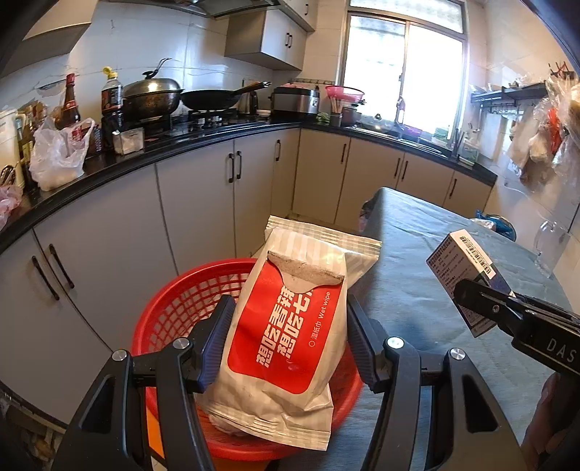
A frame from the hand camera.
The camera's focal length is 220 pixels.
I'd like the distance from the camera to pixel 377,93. ~153.2 cm
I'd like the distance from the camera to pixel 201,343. ~7.6 cm
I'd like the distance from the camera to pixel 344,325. ~9.5 cm
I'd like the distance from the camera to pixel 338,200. ~157.7 cm
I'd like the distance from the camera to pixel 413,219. ~41.7 cm
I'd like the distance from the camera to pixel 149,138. ~58.7 cm
